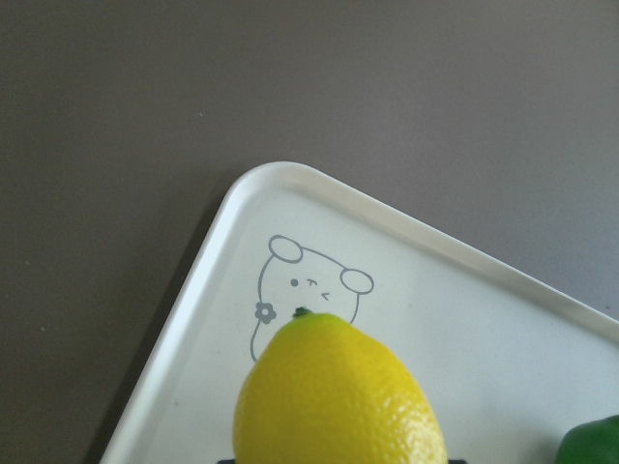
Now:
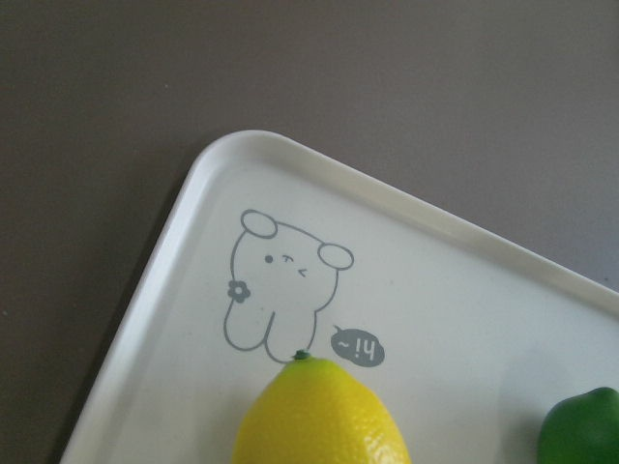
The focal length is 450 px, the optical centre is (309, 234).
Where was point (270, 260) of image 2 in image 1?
[295, 284]
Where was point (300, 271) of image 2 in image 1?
[323, 294]
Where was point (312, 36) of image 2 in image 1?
[338, 70]
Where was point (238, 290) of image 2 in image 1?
[264, 312]
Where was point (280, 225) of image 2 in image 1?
[305, 250]
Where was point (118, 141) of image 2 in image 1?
[156, 167]
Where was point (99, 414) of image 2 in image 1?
[134, 427]
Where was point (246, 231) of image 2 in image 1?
[273, 255]
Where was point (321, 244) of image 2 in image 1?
[343, 269]
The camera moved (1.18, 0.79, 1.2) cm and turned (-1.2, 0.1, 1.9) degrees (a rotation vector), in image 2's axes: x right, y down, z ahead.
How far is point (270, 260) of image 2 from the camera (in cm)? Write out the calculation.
Same point in image 1: (295, 284)
Lens distortion: small
Corrected for the turn = (295, 284) rotated by (1.2, -0.1, -1.9) degrees = (296, 275)
Parallax in x = 296 - 270 = 26 px
Pixels from centre = 296 - 309 = -13 px
Depth = (focal length * move right - pixels from centre * move ahead) / parallax = (450 * 1.18 - (-13) * 1.2) / 26 = (531 - (-15.6)) / 26 = 546.6 / 26 = 21.0 cm
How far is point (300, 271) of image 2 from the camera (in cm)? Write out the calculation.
Same point in image 1: (323, 294)
Lens distortion: small
Corrected for the turn = (323, 294) rotated by (1.2, -0.1, -1.9) degrees = (324, 284)
Parallax in x = 324 - 300 = 24 px
Pixels from centre = 324 - 309 = 15 px
Depth = (focal length * move right - pixels from centre * move ahead) / parallax = (450 * 1.18 - 15 * 1.2) / 24 = (531 - 18) / 24 = 513 / 24 = 21.4 cm
